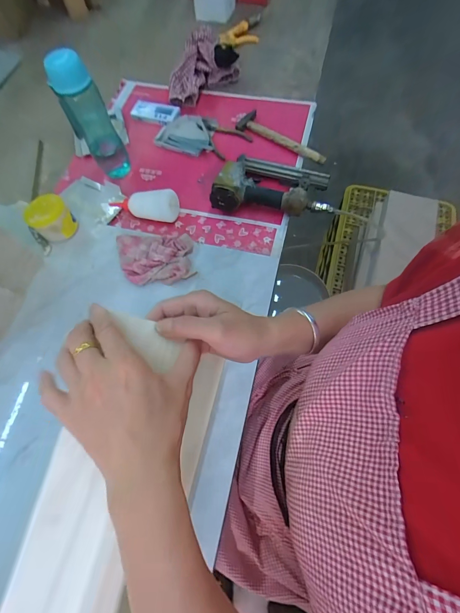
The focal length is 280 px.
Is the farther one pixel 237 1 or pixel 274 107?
pixel 237 1

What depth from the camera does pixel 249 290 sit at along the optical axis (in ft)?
1.77

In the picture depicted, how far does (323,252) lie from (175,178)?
0.74 meters

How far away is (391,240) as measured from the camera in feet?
2.38

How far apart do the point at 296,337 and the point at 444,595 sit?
0.21m

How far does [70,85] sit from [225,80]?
18.77 inches

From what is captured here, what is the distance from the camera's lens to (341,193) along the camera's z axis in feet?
5.12

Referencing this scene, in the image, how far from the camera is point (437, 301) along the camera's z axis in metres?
0.22

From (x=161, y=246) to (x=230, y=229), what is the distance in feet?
0.50

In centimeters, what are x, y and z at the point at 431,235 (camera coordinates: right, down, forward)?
(52.8, -18.5, 74.0)

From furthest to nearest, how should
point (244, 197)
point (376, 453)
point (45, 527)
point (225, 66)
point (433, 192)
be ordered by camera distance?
point (433, 192)
point (225, 66)
point (244, 197)
point (45, 527)
point (376, 453)

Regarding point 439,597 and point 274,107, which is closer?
point 439,597

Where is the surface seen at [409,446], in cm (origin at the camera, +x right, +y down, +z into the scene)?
(12.1, 9.4, 19.0)

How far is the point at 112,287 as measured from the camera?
551mm

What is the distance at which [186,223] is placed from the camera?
62.6 cm

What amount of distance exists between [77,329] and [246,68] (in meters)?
0.90

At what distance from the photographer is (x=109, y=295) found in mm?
545

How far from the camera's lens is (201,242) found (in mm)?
601

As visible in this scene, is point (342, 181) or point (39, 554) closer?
point (39, 554)

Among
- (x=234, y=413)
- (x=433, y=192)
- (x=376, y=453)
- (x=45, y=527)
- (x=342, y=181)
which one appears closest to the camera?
(x=376, y=453)

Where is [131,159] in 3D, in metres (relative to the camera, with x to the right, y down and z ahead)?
(-0.248, -0.371, 0.711)

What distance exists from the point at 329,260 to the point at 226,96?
2.055 feet

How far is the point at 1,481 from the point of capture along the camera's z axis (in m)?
0.44
